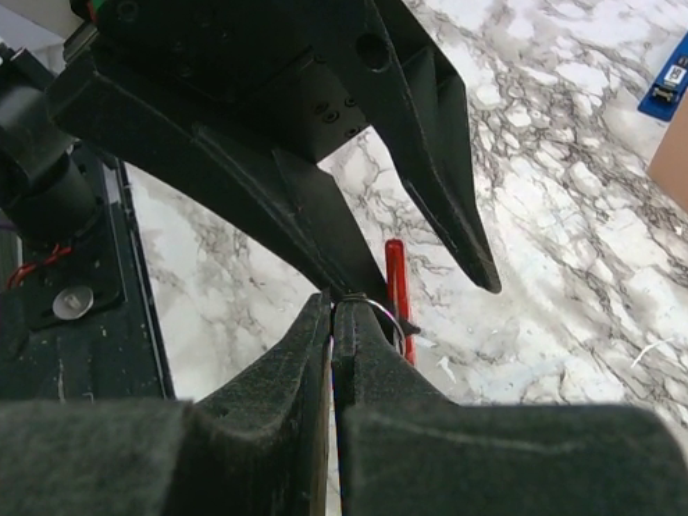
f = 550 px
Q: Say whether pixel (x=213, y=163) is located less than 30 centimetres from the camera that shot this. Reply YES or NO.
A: YES
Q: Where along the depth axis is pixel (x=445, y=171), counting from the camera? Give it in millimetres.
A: Somewhere near 162 millimetres.
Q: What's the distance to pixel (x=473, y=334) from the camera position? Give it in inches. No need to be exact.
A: Roughly 15 inches from the viewpoint.
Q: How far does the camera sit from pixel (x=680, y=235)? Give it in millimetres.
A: Around 418 millimetres.
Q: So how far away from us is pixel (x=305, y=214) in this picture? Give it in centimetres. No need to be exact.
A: Pixel (x=305, y=214) sits about 17 centimetres away.
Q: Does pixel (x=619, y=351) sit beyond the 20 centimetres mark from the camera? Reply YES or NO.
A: YES
